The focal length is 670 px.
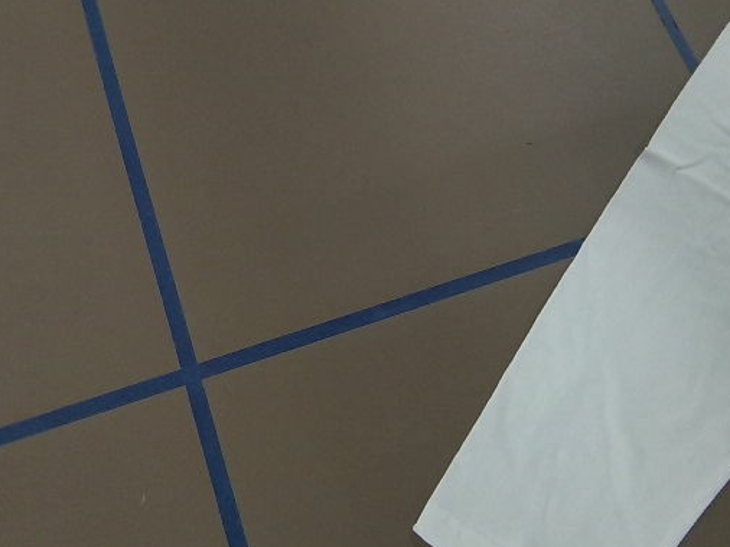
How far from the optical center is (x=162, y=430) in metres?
0.392

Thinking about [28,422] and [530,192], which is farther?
[530,192]

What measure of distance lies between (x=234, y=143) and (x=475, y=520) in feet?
0.919

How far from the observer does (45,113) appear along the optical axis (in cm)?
44.7

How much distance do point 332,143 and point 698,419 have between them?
0.291 meters

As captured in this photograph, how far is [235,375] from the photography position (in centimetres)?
40.4

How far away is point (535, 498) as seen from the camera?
1.277ft

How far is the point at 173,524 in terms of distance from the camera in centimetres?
37.8

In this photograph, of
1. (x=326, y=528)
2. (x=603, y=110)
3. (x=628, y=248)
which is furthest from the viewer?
(x=603, y=110)

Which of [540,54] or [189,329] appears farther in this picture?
[540,54]

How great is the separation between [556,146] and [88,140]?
0.313 meters

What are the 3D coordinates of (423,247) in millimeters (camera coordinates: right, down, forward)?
(38, -17, 434)

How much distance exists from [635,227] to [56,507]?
0.392m

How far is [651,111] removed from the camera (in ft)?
1.548

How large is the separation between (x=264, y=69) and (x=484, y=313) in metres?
0.224

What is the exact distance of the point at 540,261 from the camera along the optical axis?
1.426 ft

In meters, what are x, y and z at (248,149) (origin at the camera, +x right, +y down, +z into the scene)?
(-0.077, -0.082, 0.447)

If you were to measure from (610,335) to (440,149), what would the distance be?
165mm

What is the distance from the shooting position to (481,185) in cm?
44.8

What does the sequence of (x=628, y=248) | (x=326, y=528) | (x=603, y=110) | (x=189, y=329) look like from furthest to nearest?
1. (x=603, y=110)
2. (x=628, y=248)
3. (x=189, y=329)
4. (x=326, y=528)

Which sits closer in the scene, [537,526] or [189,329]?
[537,526]

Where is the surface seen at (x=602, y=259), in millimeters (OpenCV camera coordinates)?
(156, -9, 436)

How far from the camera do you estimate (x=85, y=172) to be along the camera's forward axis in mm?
436
